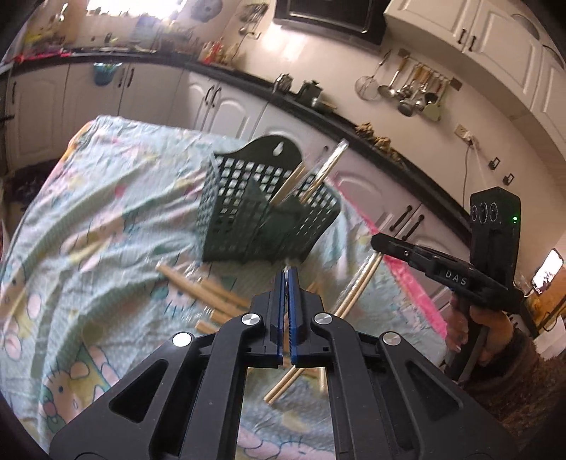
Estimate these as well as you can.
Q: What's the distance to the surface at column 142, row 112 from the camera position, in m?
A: 1.102 m
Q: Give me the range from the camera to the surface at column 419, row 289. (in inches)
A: 18.2 in
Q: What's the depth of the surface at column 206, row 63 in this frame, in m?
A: 1.284 m
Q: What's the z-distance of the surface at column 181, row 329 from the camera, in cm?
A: 18.7 cm
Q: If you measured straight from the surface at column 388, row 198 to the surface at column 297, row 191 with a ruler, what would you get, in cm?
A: 54.1 cm
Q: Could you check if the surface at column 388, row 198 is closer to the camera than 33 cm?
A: No
